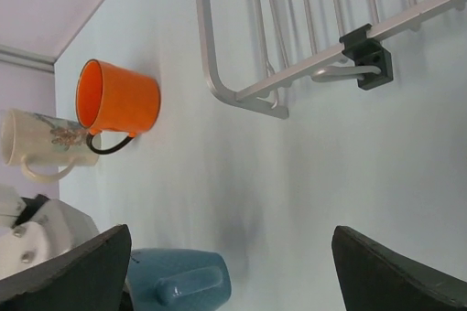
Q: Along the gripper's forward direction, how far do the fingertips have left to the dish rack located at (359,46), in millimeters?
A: Around 122 mm to go.
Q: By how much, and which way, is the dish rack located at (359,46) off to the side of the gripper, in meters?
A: Should be 0.08 m right.
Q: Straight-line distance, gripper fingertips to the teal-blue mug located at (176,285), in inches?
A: 5 in in a straight line.
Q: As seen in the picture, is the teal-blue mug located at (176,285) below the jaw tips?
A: Yes.
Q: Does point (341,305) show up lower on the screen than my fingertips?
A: Yes.
